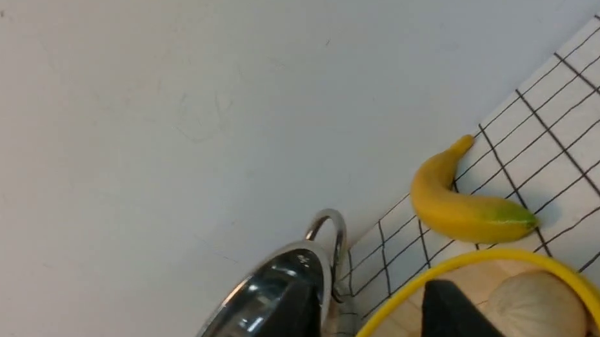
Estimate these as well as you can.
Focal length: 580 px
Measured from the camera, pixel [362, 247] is 59.6 centimeters away.
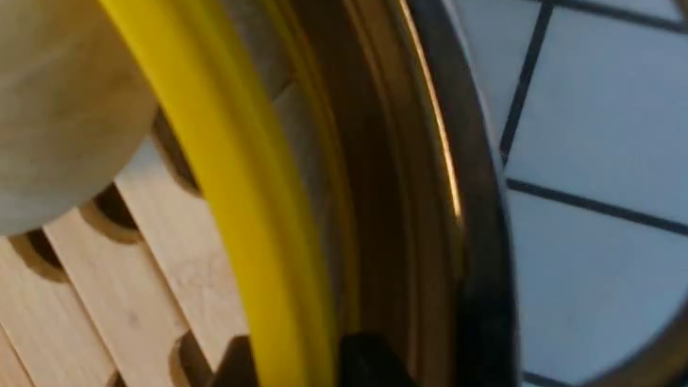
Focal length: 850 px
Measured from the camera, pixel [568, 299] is 18.4 centimeters away.
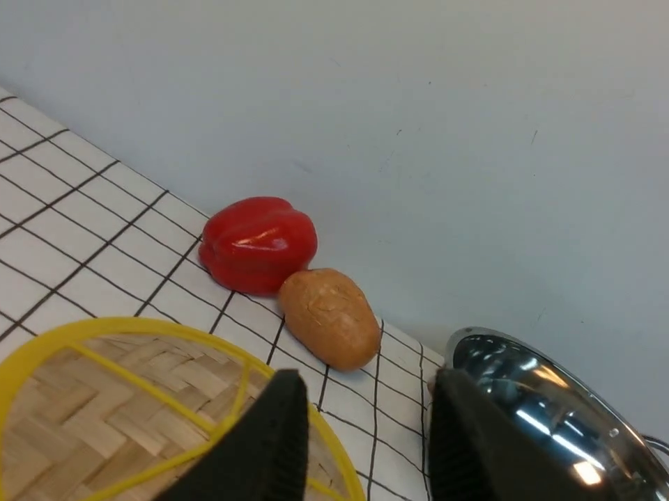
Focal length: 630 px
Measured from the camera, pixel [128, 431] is 31.0 centimeters away.
